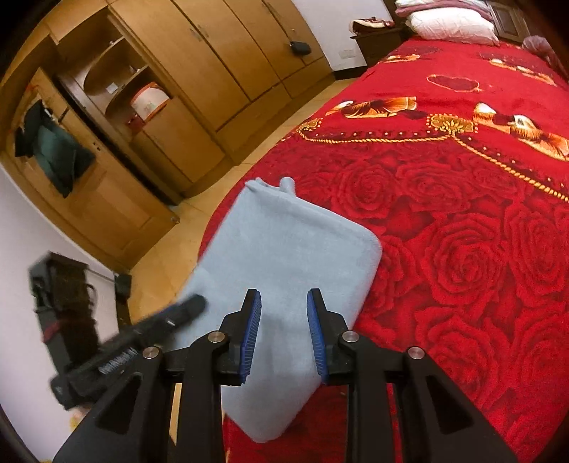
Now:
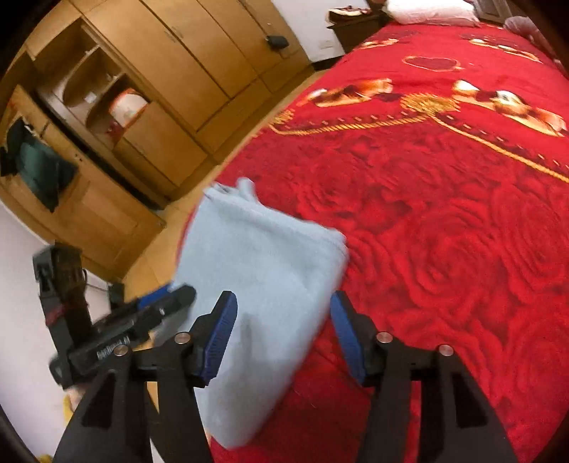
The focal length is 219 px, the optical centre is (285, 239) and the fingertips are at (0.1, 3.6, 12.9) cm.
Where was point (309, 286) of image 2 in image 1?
[350, 280]
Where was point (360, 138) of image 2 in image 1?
[388, 152]
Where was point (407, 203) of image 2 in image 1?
[431, 214]
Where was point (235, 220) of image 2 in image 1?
[280, 213]
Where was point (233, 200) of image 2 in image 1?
[278, 194]
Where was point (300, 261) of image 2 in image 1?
[345, 256]
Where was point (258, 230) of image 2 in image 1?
[305, 224]
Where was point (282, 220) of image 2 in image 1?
[331, 215]
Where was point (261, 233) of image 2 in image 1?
[308, 228]
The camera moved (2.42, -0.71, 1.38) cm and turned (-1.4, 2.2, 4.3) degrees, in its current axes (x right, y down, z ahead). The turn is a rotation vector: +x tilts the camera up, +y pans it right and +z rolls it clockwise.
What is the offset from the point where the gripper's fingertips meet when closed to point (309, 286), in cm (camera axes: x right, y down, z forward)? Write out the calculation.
Match in image 1: (350, 280)
Lens distortion: small
Corrected for the turn = (350, 280) rotated by (1.4, -2.2, -4.3) degrees = (343, 269)
Shift in x = 343 - 309 = 34 px
Pixels from centre = 343 - 285 = 58 px
Depth = (focal length * move right - pixels from centre * move ahead) / shift = (219 * 2.42 - 58 * 1.38) / 34 = (529.98 - 80.04) / 34 = 449.94 / 34 = 13.2 cm
Right of the camera = (x - centre x) * depth / focal length = (309 - 285) * 13.2 / 219 = 1.4 cm
Down from the camera = (y - centre y) * depth / focal length = (286 - 239) * 13.2 / 219 = 2.8 cm
Offset = (right, down, depth) - fingertips = (1.4, 2.8, 13.2) - (0.1, 3.6, 12.9) = (1.3, -0.8, 0.3) cm
Between the fingers? yes
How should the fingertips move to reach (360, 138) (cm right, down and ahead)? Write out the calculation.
Match in image 1: (388, 152)
Lens distortion: too large to triangulate
Depth by eye ≈ 22.3 cm
Right of the camera ≈ 8.7 cm
Down from the camera ≈ -11.6 cm
Offset = (right, down, depth) - fingertips = (8.7, -11.6, 22.3) - (0.1, 3.6, 12.9) = (8.6, -15.2, 9.4) cm
Between the fingers? no
